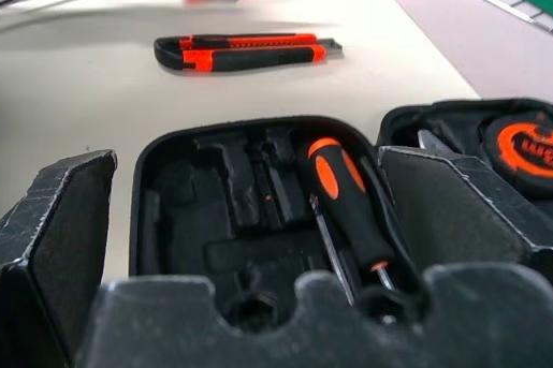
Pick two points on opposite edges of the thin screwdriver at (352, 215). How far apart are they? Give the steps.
Real span ≈ 2.1 cm
Opposite edges: (335, 223), (371, 207)
Apparent span = √((371 − 335)² + (223 − 207)²) = 39 px
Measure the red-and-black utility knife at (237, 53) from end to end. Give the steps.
Real span ≈ 15.2 cm
Opposite edges: (155, 53), (340, 53)
Apparent span = 340 − 155 = 185 px
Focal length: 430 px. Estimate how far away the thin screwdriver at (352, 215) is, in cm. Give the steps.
Distance = focal length × real span / apparent span = 430 × 2.1 / 39 = 23.2 cm
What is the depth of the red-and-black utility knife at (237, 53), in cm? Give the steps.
Distance = focal length × real span / apparent span = 430 × 15.2 / 185 = 35.3 cm
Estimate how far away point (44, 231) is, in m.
0.06
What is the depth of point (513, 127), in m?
0.26
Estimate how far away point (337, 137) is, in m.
0.26
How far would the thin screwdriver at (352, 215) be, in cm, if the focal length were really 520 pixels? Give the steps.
Distance = focal length × real span / apparent span = 520 × 2.1 / 39 = 28.0 cm
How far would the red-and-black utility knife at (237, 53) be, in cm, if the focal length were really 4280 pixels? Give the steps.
Distance = focal length × real span / apparent span = 4280 × 15.2 / 185 = 351.7 cm
